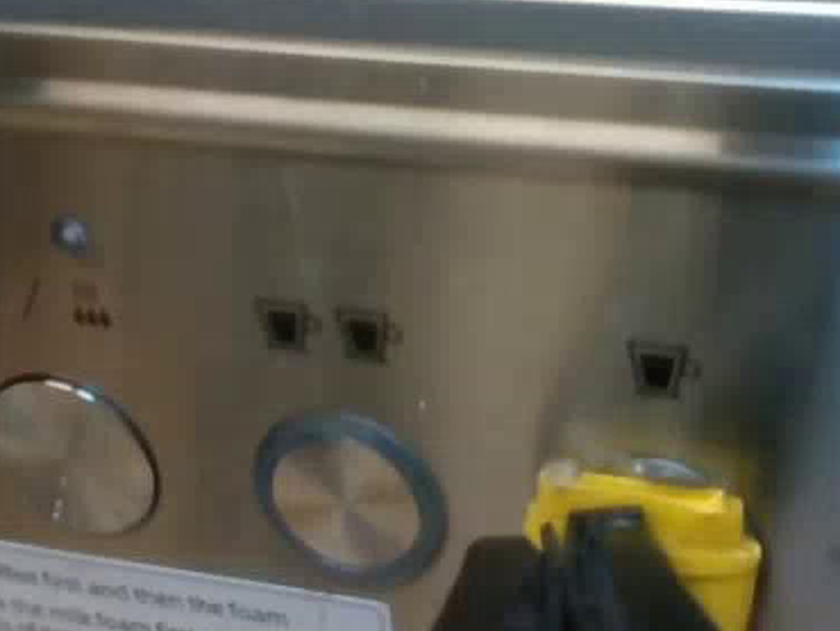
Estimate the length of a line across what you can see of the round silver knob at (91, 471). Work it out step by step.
Actual size ~ 2.0 cm
Edge pixels: (2, 387), (142, 520)
Apparent size = sqrt((142 - 2)**2 + (520 - 387)**2) = 193 px
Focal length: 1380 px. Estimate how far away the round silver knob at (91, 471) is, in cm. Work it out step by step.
Distance from the camera = focal length * actual size / apparent size = 1380 * 2.0 / 193 = 14.3 cm
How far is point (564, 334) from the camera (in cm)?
12.0
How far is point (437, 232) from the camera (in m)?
0.118
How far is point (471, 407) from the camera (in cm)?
12.7
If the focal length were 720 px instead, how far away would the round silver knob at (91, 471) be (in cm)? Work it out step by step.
Distance from the camera = focal length * actual size / apparent size = 720 * 2.0 / 193 = 7.5 cm
